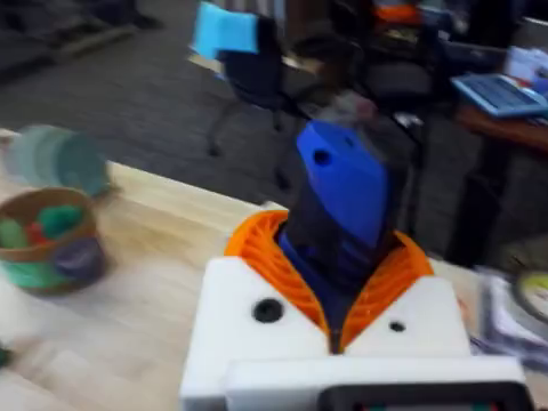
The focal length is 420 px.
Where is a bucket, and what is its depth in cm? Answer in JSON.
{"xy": [45, 244], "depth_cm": 52.3}
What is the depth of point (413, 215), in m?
2.20
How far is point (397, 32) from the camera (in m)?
3.24
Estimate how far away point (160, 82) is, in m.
3.54
